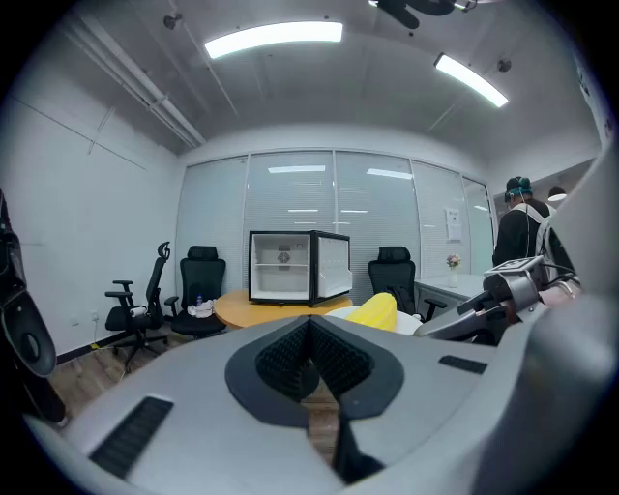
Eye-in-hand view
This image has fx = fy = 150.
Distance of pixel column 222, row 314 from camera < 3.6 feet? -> Yes
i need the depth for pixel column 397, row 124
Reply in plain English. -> Maybe 5.6 feet.
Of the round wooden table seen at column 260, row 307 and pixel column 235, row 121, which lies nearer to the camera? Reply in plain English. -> That's the round wooden table seen at column 260, row 307.
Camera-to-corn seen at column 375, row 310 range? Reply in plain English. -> Depth: 0.5 feet.
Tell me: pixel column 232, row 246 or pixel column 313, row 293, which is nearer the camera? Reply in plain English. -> Pixel column 313, row 293 is closer to the camera.
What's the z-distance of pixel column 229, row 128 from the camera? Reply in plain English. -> Its depth is about 5.5 feet.
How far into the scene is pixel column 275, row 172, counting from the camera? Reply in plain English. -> About 5.3 feet.
